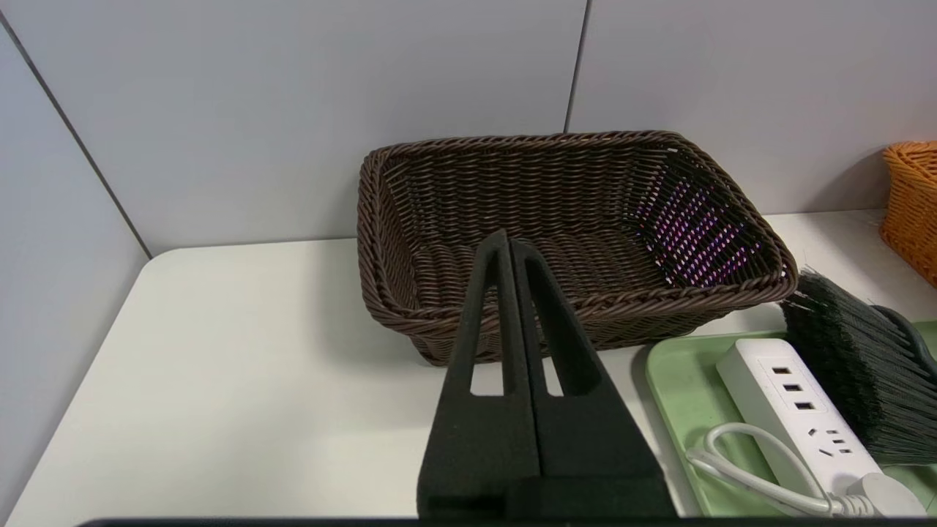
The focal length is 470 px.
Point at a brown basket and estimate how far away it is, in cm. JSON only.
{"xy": [570, 220], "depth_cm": 46.9}
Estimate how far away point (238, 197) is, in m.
0.434
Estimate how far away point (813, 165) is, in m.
0.482
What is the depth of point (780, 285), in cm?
31.0
